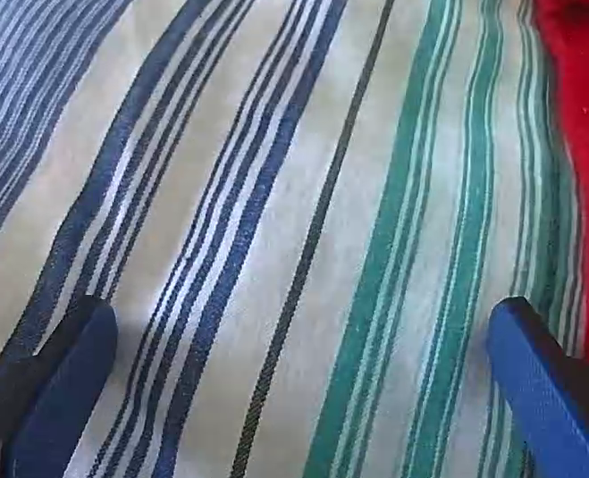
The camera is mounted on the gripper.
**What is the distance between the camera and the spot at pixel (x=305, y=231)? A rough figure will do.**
13 cm

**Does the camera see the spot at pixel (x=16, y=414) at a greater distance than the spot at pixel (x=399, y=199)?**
no

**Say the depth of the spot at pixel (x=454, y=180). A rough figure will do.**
14 cm

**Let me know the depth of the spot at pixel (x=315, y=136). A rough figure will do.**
15 cm

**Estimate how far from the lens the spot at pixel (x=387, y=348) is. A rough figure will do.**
12 cm

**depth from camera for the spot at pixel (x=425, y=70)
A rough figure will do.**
16 cm

